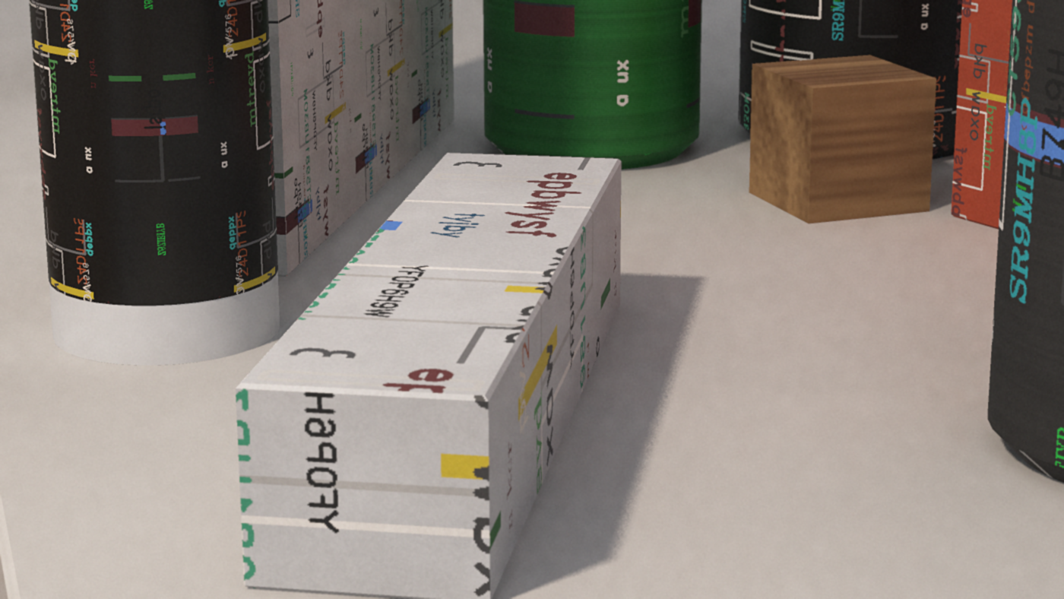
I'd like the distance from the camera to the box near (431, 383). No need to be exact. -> 395 millimeters
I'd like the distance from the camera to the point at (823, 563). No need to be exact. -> 417 millimeters
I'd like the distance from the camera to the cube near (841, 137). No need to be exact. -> 653 millimeters
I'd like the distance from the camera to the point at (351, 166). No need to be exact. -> 663 millimeters
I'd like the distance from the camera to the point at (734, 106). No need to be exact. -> 821 millimeters
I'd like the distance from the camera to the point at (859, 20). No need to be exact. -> 714 millimeters
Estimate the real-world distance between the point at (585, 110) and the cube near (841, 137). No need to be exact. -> 96 millimeters
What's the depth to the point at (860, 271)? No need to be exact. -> 608 millimeters
